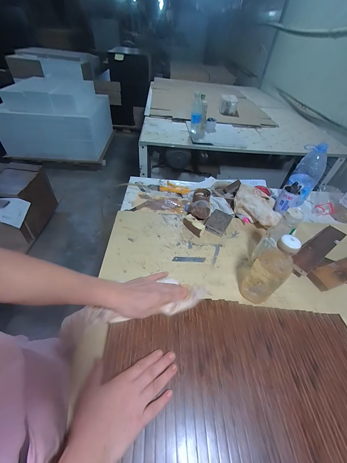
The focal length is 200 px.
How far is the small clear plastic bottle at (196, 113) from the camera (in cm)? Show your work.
Edge pixels: (197, 92), (195, 139)
Real span across the line of sight ≈ 28.3 cm
Span in pixels = sqrt((197 - 195)^2 + (139 - 92)^2) = 47 px
Distance = focal length * real span / span in pixels = 200 * 28.3 / 47 = 120.4 cm
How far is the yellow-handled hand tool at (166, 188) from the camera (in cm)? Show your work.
Edge pixels: (148, 185), (189, 192)
Real span across the line of sight ≈ 18.1 cm
Span in pixels = sqrt((189 - 148)^2 + (192 - 185)^2) = 42 px
Distance = focal length * real span / span in pixels = 200 * 18.1 / 42 = 86.2 cm
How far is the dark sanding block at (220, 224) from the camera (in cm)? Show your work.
Edge pixels: (224, 212), (211, 233)
Real span across the line of sight ≈ 8.5 cm
Span in pixels = sqrt((224 - 211)^2 + (233 - 212)^2) = 25 px
Distance = focal length * real span / span in pixels = 200 * 8.5 / 25 = 68.0 cm
